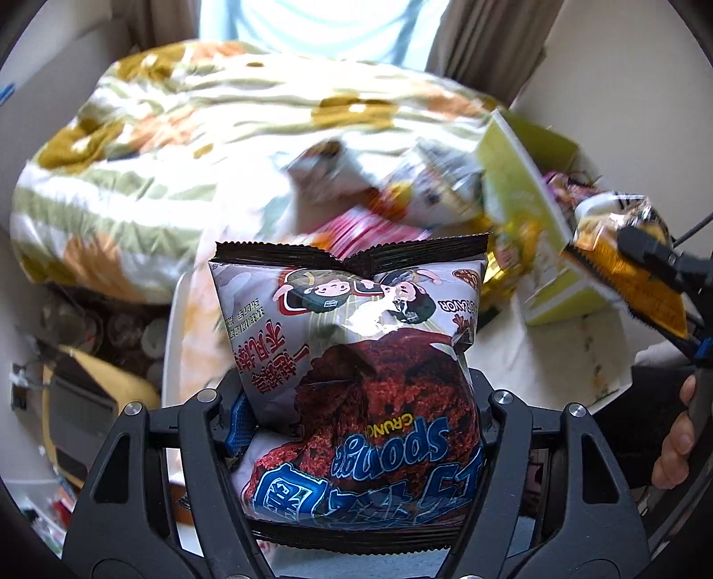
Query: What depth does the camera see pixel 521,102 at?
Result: It's 42.5 in away.
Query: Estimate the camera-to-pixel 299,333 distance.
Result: 3.0 in, roughly.
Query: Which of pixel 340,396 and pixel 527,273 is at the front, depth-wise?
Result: Pixel 340,396 is closest.
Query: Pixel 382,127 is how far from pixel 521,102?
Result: Estimated: 39.6 in.
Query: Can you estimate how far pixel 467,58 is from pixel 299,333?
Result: About 62.4 in.
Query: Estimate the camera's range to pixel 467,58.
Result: 39.9 in from the camera.
